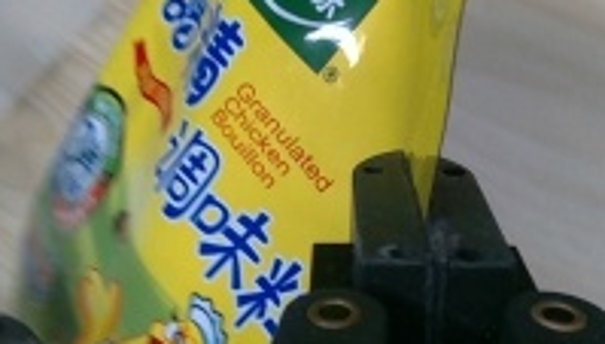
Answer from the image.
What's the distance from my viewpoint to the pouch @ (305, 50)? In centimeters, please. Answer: 12cm
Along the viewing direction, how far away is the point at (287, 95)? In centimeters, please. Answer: 12cm
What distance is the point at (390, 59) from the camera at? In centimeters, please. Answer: 11cm
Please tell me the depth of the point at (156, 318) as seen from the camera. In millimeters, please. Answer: 131mm
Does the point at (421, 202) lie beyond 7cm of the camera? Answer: yep
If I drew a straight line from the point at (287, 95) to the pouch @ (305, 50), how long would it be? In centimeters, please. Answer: 1cm
